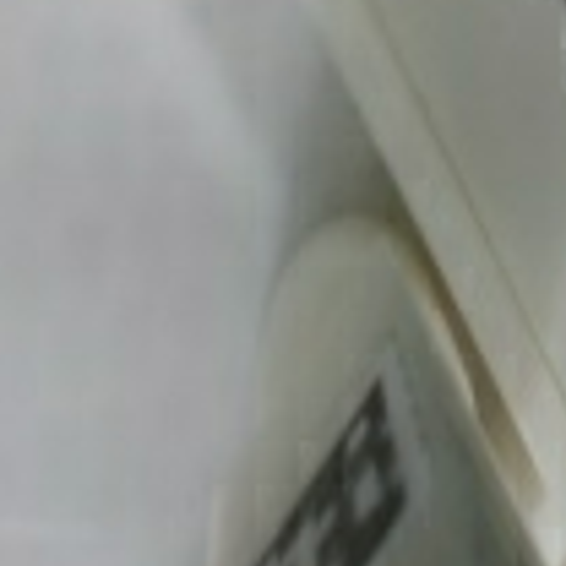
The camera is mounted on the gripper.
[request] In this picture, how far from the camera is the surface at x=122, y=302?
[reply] 14.5 centimetres
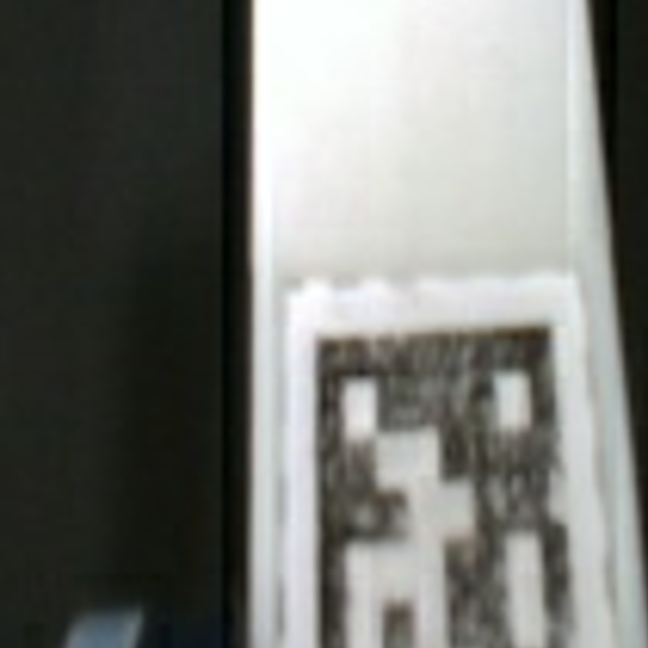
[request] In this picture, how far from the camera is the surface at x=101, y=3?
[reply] 12.3 centimetres
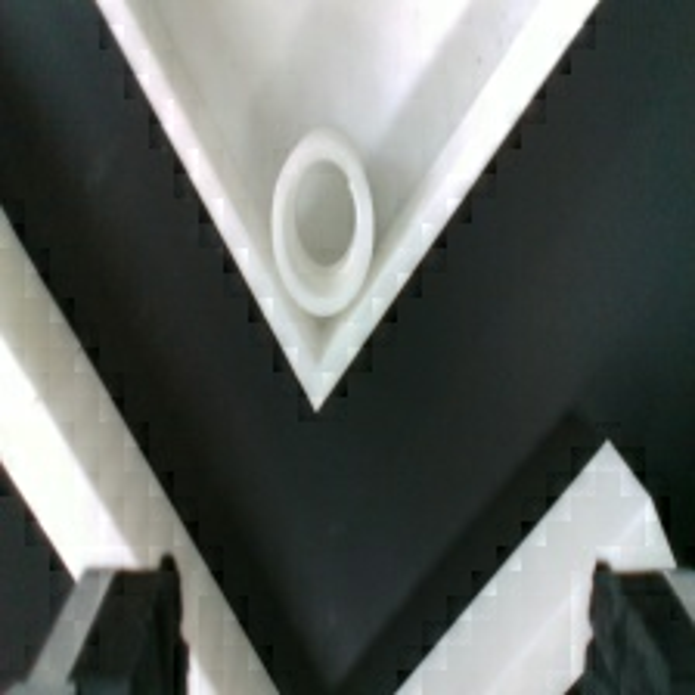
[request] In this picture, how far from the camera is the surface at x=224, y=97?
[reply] 16.4 centimetres
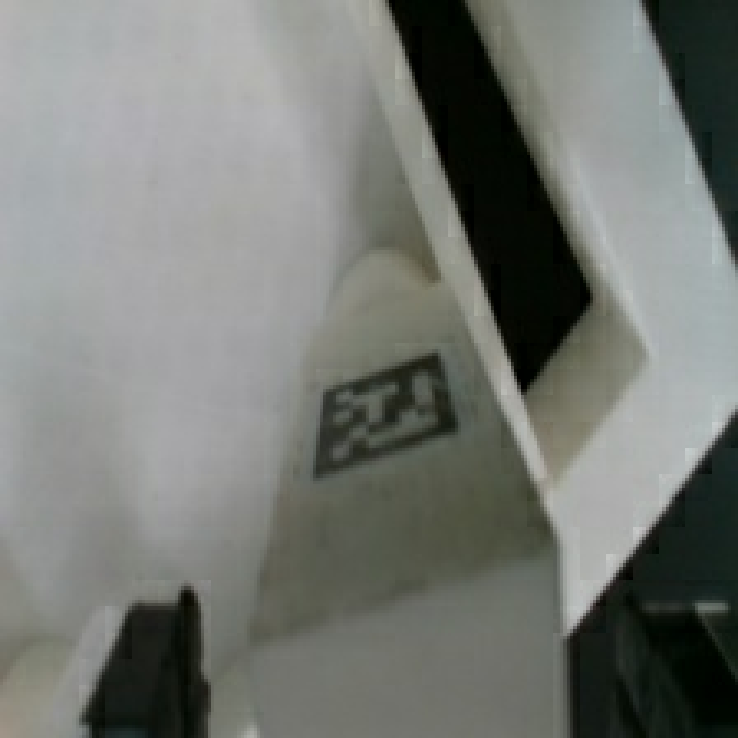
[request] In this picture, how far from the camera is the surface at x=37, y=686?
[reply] 13.9 centimetres
